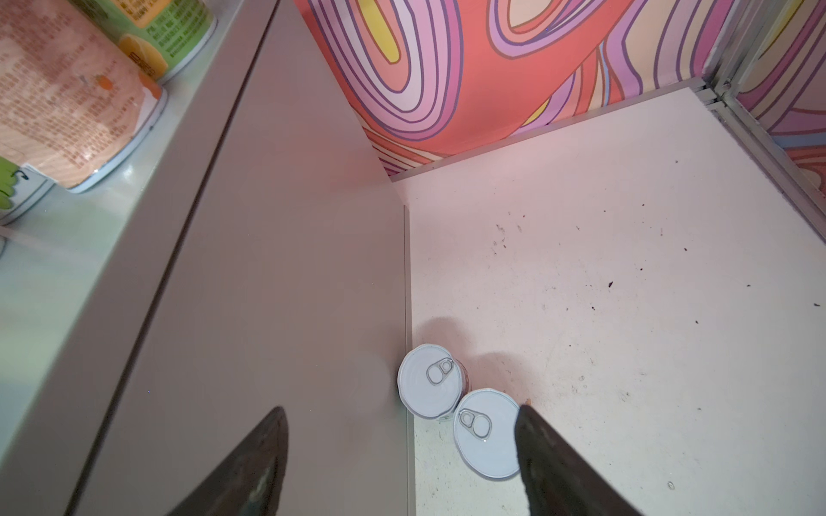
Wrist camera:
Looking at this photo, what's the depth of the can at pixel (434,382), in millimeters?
323 millimeters
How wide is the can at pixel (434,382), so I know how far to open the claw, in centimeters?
7.4 centimeters
